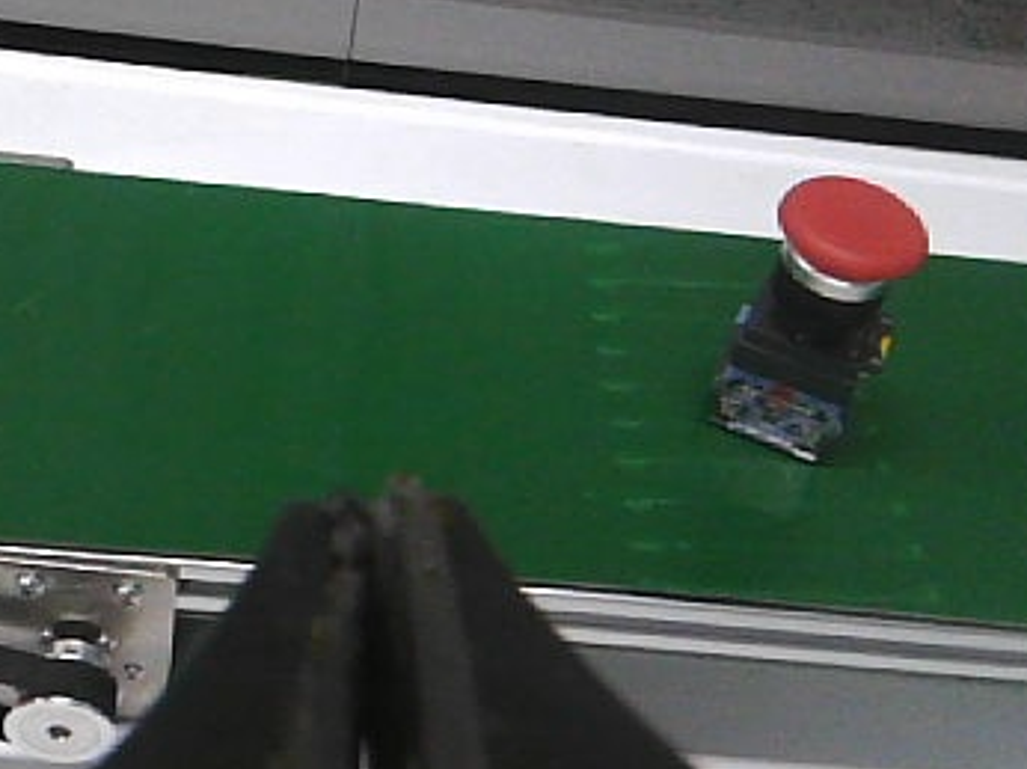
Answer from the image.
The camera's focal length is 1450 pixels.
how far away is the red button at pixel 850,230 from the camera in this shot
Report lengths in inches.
15.0 in.
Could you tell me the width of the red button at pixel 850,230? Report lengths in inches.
The red button at pixel 850,230: about 1.5 in.
